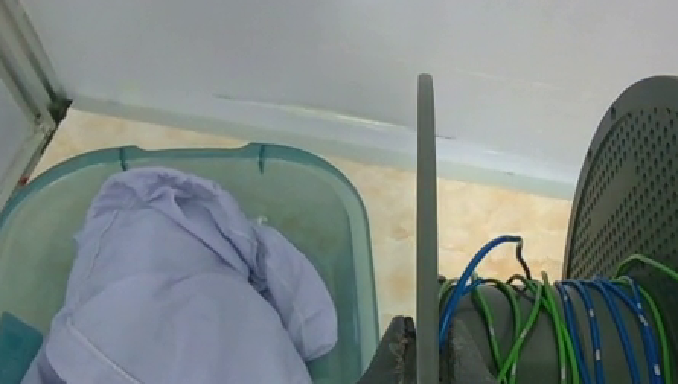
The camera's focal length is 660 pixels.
[INFO] the point at (x=64, y=304) vs the point at (x=328, y=121) closest: the point at (x=64, y=304)
[INFO] range to the point at (x=541, y=343): 156 millimeters
[INFO] lens-to-point at (x=139, y=346) distance: 407 millimeters
[INFO] the point at (x=514, y=346) depth from viewpoint: 154 millimeters
